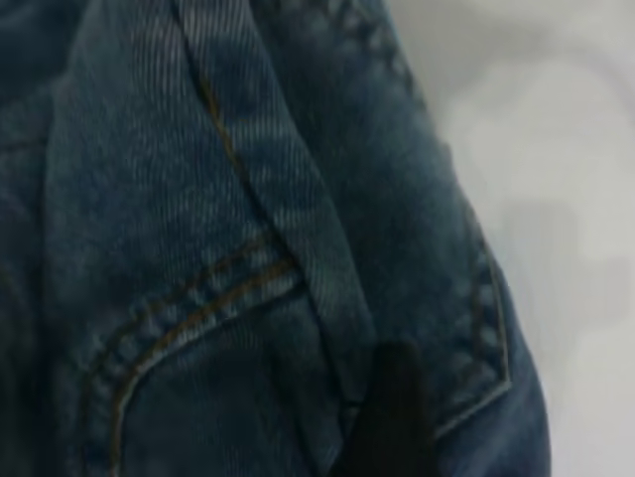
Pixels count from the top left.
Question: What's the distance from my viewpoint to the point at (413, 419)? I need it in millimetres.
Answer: 95 mm.

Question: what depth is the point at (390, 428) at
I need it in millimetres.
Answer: 92 mm.

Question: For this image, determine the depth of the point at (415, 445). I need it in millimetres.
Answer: 88 mm.

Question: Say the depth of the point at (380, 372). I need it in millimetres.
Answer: 110 mm.

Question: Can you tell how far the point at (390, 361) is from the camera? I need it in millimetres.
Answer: 114 mm.

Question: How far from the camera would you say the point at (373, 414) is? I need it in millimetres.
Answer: 96 mm.

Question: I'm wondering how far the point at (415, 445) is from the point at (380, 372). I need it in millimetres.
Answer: 23 mm.

